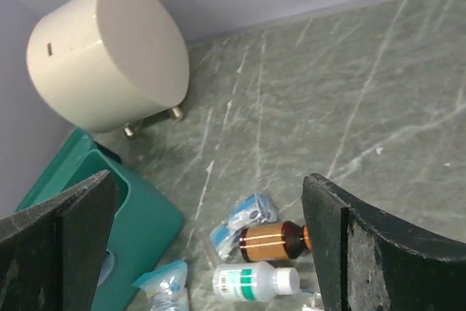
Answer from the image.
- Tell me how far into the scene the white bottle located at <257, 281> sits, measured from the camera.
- 423 mm
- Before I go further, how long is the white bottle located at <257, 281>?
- 104 mm
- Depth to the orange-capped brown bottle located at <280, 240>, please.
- 433 mm
